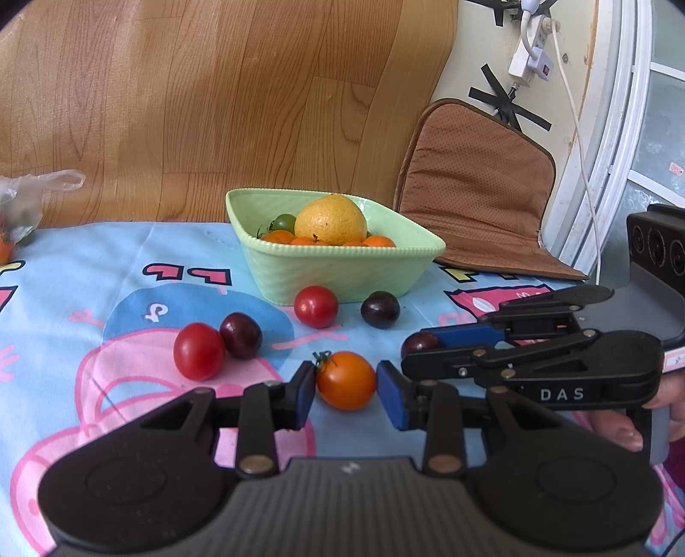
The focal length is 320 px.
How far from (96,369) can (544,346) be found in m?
0.23

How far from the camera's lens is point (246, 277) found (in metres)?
0.25

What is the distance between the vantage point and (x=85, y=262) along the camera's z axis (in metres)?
0.21

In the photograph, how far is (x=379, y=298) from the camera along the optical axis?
21.8cm

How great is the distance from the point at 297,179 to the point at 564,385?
389mm

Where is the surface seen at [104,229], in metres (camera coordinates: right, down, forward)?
(-0.276, -0.073, 0.273)

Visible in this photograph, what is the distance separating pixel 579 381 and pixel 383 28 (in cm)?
41.6

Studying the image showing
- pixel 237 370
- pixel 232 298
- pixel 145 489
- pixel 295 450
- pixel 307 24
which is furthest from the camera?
pixel 307 24

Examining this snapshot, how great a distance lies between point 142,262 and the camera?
234 millimetres

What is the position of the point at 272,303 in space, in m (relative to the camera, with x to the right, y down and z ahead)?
(-0.056, 0.006, 0.225)

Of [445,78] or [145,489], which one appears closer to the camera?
[145,489]

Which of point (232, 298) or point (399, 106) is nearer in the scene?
point (232, 298)

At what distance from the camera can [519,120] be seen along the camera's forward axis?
1.481 feet

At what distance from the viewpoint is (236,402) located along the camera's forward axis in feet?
0.32

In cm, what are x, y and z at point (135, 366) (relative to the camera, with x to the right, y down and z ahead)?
(-11.8, 4.0, 14.3)

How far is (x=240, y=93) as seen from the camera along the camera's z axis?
305mm

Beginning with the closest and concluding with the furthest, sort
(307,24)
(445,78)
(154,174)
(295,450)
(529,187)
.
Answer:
(295,450), (307,24), (154,174), (445,78), (529,187)

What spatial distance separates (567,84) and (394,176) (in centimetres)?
31.7

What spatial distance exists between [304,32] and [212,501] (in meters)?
0.41

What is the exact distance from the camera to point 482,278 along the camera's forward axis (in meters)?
0.35

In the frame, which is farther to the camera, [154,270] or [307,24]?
[307,24]

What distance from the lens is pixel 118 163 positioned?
29.8 centimetres
